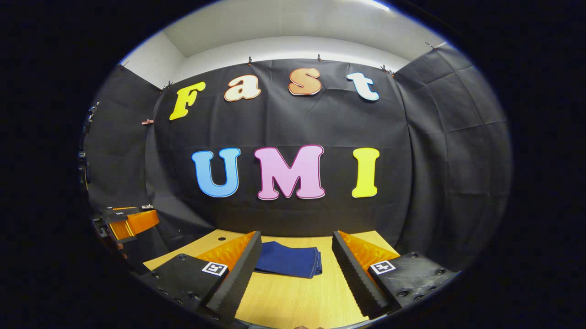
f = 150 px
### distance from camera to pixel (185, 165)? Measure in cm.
80.8

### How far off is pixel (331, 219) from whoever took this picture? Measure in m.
0.793

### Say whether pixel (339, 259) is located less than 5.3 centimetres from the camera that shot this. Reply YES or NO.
NO

